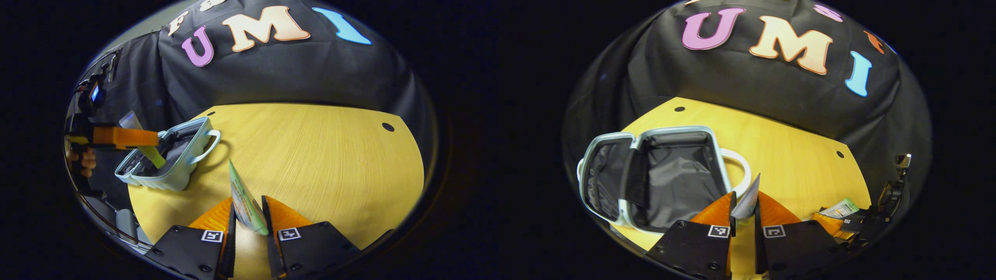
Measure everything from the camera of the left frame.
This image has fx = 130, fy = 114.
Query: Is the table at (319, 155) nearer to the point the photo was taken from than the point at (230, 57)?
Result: Yep
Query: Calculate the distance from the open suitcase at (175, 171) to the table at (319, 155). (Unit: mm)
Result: 347 millimetres
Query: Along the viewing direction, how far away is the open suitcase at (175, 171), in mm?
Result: 257 millimetres
